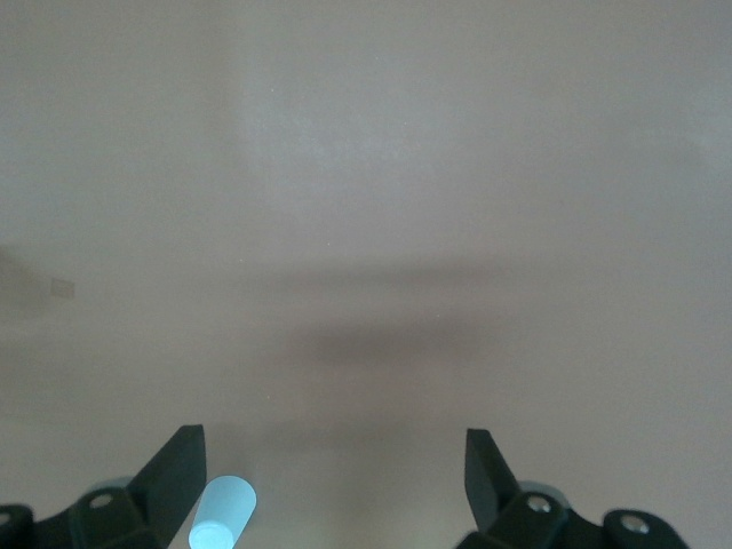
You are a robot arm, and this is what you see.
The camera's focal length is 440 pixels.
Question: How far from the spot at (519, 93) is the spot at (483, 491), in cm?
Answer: 52.3

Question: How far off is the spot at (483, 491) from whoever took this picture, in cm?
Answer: 12.8

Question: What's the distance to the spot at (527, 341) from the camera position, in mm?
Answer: 596

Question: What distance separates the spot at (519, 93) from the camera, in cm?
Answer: 53.8

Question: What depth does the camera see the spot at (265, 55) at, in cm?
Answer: 52.5

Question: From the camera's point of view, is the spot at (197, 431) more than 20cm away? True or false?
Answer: false

